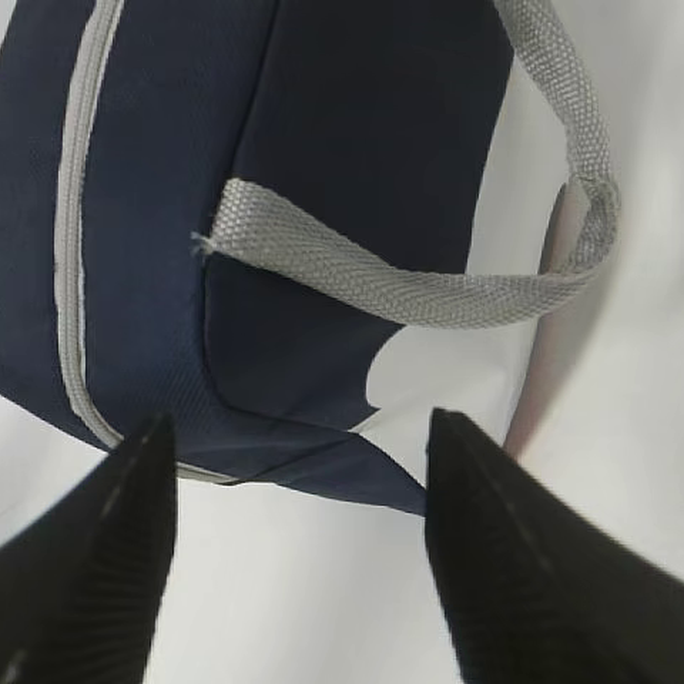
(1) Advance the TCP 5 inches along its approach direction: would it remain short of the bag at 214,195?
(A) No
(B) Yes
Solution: (A)
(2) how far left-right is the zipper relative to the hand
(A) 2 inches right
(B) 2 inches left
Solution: (B)
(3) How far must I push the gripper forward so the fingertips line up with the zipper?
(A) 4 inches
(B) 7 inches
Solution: (A)
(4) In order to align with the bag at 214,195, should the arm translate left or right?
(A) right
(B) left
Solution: (B)
